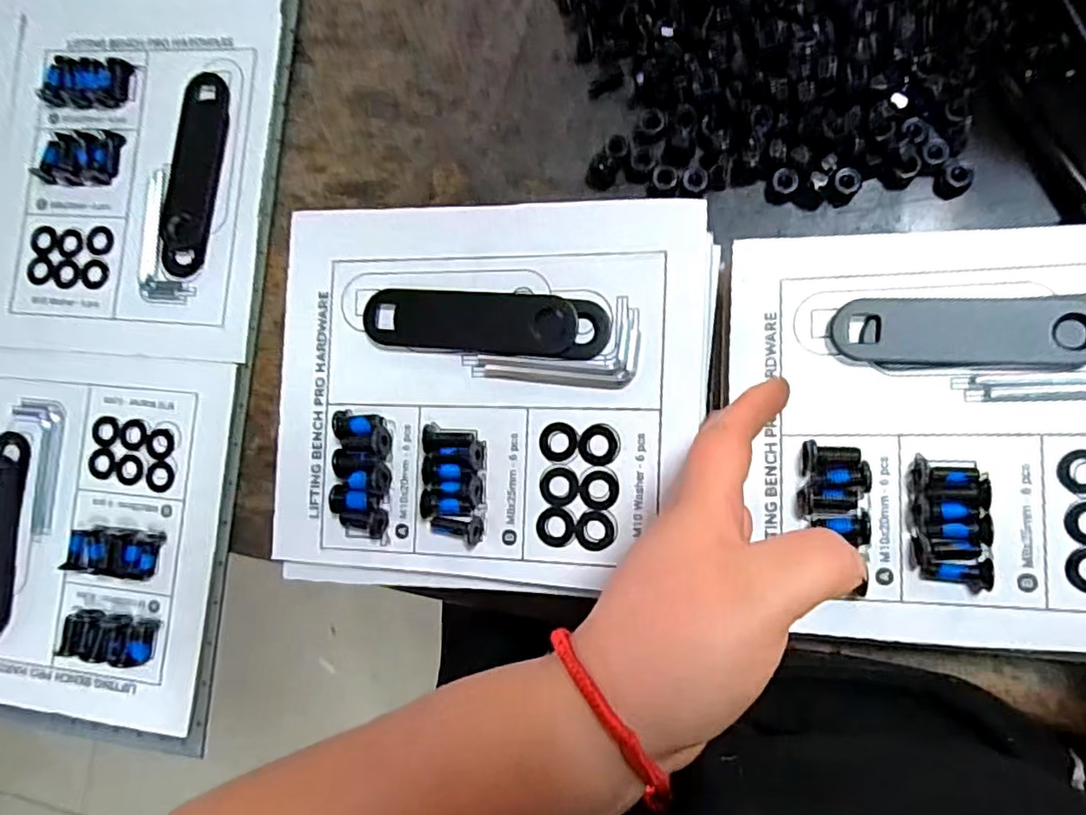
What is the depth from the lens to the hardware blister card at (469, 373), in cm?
33.1
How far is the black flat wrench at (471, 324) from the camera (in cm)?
32.7
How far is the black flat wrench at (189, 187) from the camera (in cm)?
40.7
